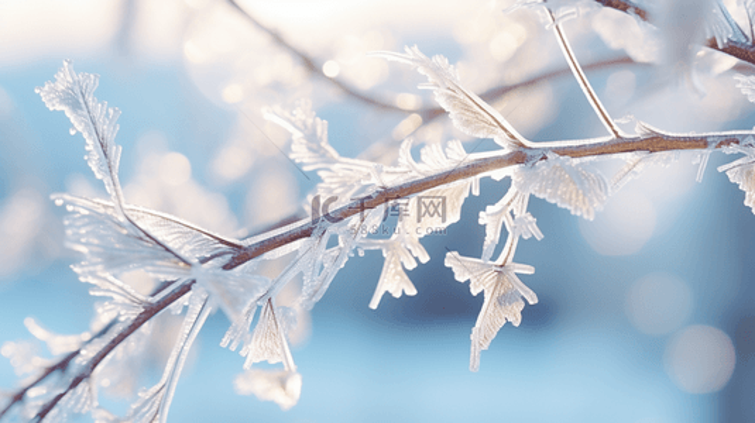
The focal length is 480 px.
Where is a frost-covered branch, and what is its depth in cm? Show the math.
Position in the image: (498, 164)
Edges: (223, 265), (748, 134)
Size in the image = sqrt((748 - 223)^2 + (265 - 134)^2) = 541 px
Actual size: about 10.8 cm
Distance from the camera = focal length * actual size / size in the image = 480 * 10.8 / 541 = 9.6 cm
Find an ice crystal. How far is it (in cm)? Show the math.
Position in the image: (459, 99)
Edges: (380, 52), (515, 147)
Size in the image = sqrt((515 - 380)^2 + (147 - 52)^2) = 165 px
Actual size: about 3.4 cm
Distance from the camera = focal length * actual size / size in the image = 480 * 3.4 / 165 = 9.9 cm
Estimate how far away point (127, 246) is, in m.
0.077
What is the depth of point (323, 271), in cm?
9.8
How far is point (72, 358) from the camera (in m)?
0.093
